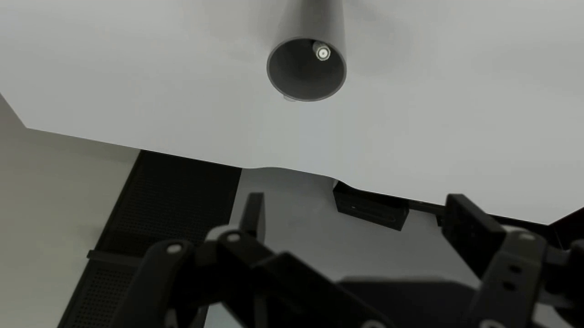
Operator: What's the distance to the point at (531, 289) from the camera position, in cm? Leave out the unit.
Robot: 8.4
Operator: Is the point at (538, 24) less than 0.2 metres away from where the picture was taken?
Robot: nope
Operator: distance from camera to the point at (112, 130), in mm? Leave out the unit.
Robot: 680
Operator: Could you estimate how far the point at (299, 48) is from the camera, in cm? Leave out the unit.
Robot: 38.6
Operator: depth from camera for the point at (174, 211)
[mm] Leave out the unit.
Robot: 962
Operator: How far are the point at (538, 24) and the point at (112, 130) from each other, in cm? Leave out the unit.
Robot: 72.6
